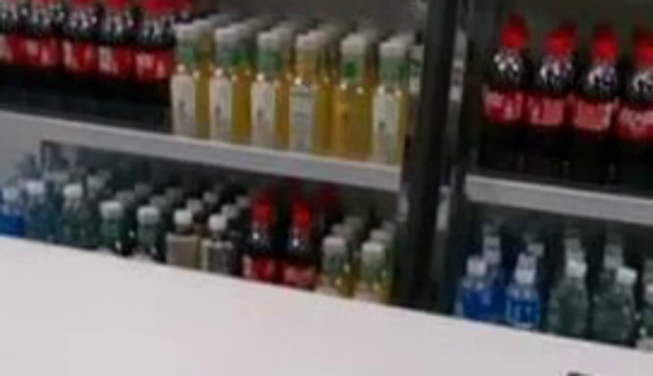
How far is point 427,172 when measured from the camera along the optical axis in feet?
4.050

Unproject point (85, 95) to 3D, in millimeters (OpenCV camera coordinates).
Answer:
(-434, -167, 1504)

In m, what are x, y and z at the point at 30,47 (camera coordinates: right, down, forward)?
(-0.528, -0.251, 1.496)

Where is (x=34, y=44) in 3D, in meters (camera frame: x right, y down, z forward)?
(-0.518, -0.255, 1.492)

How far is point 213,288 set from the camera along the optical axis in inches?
25.13

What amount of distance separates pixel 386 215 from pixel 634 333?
0.519 meters

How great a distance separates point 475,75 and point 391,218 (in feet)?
1.259

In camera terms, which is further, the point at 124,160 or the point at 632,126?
the point at 124,160

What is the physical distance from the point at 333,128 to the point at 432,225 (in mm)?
249

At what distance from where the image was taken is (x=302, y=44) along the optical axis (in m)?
1.365

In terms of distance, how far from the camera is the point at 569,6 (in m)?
1.479

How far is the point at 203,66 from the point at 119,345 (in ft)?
3.085

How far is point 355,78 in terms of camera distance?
1354mm

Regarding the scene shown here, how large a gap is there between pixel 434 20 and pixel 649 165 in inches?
16.37

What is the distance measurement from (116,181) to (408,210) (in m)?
0.675

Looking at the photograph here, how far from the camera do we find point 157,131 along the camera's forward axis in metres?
1.447

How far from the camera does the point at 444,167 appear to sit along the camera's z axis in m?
1.231

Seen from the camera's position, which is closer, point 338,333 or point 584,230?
point 338,333

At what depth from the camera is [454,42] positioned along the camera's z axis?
1186mm

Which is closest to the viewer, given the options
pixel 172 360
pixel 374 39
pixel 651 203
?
pixel 172 360

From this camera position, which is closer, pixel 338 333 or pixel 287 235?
pixel 338 333

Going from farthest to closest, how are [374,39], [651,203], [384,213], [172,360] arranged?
[384,213] → [374,39] → [651,203] → [172,360]

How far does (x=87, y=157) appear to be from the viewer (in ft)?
5.771
